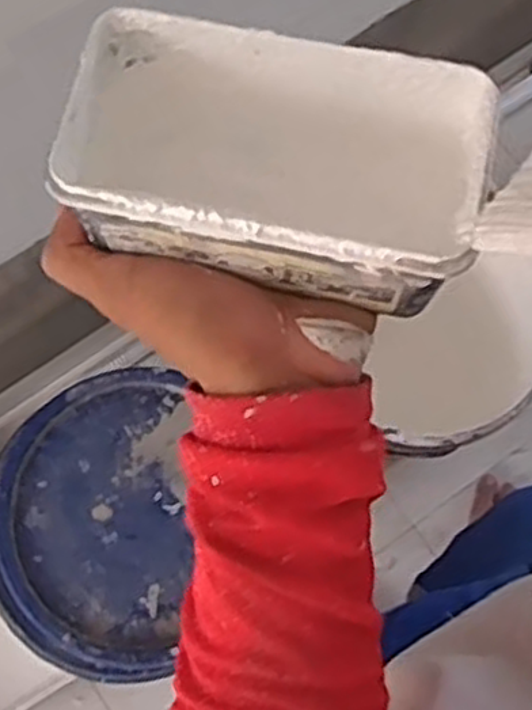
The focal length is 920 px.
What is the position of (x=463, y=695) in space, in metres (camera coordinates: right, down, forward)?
(0.081, 0.139, 0.384)

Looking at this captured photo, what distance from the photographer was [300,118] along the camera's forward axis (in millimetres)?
351

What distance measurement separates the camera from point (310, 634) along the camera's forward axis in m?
0.343

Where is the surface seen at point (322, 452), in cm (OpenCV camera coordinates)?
(2.0, 3.4, 32.3)

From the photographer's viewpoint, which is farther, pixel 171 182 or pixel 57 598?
pixel 57 598

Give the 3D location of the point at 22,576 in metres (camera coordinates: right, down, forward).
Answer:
(-0.254, 0.230, 0.958)

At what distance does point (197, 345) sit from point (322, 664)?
0.425 ft

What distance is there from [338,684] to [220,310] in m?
0.150

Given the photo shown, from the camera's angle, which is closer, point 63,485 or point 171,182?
point 171,182

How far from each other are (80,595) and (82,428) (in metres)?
0.173

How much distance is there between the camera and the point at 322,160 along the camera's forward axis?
36.2 centimetres

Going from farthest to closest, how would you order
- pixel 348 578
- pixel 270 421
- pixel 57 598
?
1. pixel 57 598
2. pixel 348 578
3. pixel 270 421

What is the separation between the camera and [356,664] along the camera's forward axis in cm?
35.8

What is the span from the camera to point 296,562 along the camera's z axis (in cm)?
33.6

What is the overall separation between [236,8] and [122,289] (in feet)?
1.735

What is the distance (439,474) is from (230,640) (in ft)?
3.507

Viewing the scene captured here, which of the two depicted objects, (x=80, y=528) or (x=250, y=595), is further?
(x=80, y=528)

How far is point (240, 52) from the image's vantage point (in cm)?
32.2

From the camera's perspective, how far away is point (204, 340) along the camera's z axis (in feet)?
1.036

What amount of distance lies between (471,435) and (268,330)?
77.3cm

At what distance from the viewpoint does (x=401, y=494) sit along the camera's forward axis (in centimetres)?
136.4

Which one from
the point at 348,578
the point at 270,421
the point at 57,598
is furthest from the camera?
the point at 57,598

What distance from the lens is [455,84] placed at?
312 mm
